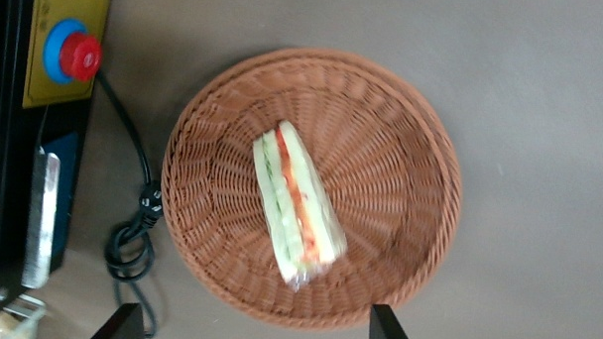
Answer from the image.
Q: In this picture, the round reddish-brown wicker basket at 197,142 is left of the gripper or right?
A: I'm going with left.
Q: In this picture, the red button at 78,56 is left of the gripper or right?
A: For the red button at 78,56, it's left.
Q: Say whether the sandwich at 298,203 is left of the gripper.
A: no
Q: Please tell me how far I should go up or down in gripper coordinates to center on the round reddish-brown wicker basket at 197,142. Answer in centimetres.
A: The gripper should go 5.9 cm up.
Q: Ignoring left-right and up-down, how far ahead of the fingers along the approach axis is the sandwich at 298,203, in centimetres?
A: 17.4 cm forward.
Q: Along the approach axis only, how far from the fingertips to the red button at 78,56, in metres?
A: That'd be 0.192 m.
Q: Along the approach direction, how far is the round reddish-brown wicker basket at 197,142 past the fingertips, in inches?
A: The round reddish-brown wicker basket at 197,142: 9.5 in.
